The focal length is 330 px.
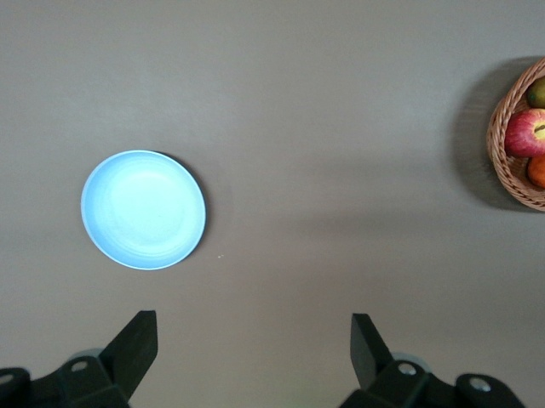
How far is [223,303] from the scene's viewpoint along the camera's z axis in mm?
590

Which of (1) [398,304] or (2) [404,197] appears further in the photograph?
(1) [398,304]

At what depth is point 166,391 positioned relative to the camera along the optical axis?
625mm

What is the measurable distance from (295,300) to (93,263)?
0.359m

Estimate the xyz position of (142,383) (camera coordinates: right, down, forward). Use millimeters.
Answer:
(-252, 335, 621)

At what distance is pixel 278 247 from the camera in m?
0.571

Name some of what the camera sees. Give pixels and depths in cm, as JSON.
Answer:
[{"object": "blue plate", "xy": [144, 210], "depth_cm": 54.7}]

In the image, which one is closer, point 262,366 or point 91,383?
point 91,383

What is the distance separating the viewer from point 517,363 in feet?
2.060

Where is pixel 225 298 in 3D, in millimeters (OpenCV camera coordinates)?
(-89, 163, 588)

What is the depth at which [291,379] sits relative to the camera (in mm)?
625

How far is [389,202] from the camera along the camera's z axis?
0.560 meters

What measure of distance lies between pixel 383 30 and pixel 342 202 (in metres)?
0.276

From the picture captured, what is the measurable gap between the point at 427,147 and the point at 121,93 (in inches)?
19.71

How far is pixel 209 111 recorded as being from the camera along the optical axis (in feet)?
1.714

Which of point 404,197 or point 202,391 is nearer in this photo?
point 404,197

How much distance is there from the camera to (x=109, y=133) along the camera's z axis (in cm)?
52.5

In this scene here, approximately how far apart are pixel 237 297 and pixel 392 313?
0.284 metres
